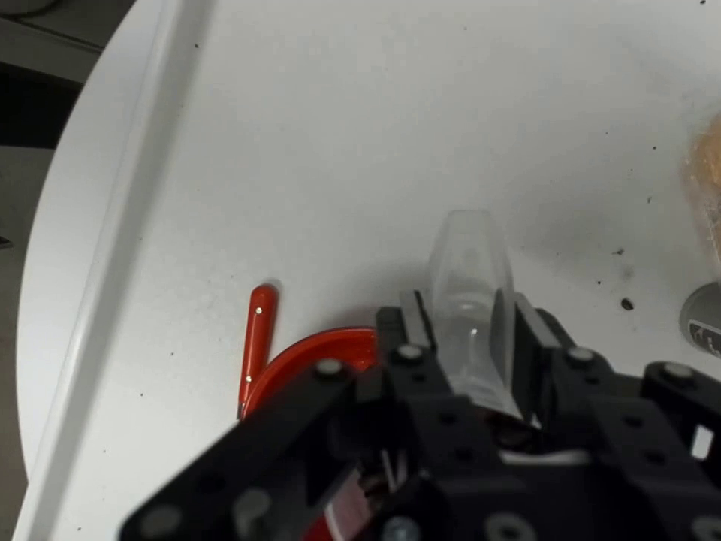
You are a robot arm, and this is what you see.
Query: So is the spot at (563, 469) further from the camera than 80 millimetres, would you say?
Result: Yep.
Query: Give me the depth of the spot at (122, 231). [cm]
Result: 37.1 centimetres.
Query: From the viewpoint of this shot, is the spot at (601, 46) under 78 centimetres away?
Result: Yep.
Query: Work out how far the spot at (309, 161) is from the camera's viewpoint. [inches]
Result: 14.2 inches.
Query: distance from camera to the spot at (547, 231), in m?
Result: 0.343 metres.
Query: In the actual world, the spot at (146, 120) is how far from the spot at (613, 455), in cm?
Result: 34.4 centimetres.
